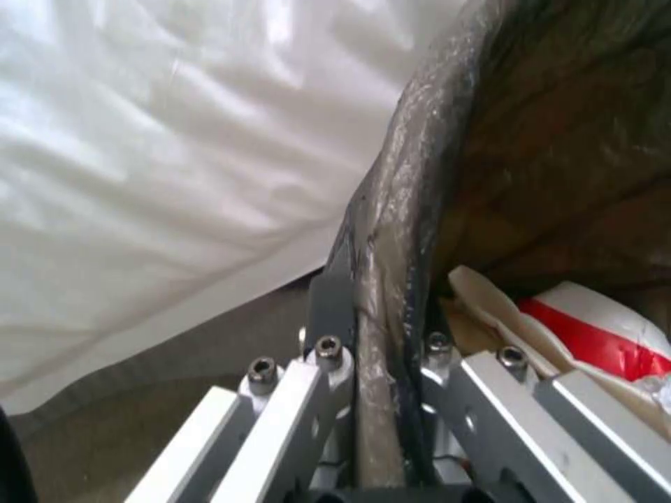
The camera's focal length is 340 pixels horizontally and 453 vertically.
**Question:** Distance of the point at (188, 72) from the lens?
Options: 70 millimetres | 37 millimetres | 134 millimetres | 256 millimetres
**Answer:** 256 millimetres

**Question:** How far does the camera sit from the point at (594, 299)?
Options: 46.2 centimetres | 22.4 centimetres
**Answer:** 22.4 centimetres

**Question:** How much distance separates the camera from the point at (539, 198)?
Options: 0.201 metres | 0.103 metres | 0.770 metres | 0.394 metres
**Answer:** 0.201 metres

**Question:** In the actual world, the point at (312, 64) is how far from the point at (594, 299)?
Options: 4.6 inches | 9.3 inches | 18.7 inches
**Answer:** 9.3 inches

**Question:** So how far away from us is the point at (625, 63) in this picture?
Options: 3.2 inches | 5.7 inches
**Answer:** 5.7 inches

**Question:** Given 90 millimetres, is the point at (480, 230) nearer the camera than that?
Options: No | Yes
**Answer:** No

